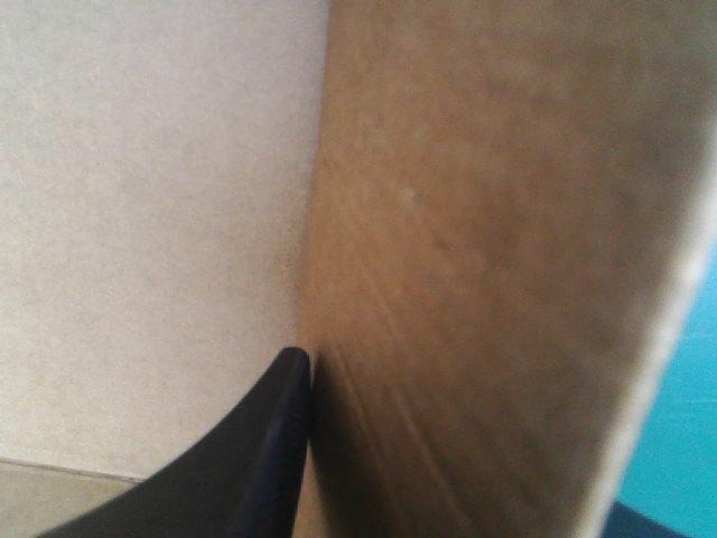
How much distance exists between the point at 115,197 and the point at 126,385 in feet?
0.191

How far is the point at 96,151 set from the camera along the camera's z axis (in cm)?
14.3

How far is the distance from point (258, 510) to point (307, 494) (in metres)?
0.066

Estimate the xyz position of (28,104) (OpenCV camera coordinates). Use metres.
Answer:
(-0.082, -0.034, 0.139)

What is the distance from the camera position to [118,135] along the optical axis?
141 millimetres

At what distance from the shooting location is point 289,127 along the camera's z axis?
0.453 feet

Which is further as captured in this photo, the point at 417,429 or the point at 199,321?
the point at 199,321

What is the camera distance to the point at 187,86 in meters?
0.136

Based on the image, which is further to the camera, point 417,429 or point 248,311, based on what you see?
point 248,311

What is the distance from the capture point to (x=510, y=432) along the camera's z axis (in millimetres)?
59

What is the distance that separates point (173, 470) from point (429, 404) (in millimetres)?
35

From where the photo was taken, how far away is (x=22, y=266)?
15.4cm

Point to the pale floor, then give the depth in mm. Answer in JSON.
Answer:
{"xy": [145, 225], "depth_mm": 149}

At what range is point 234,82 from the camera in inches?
5.31

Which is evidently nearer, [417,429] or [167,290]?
[417,429]

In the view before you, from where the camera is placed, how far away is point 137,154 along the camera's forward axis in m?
0.142

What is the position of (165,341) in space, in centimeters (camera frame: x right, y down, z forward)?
(-5.5, 2.9, 16.1)

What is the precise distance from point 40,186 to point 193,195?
1.58 inches
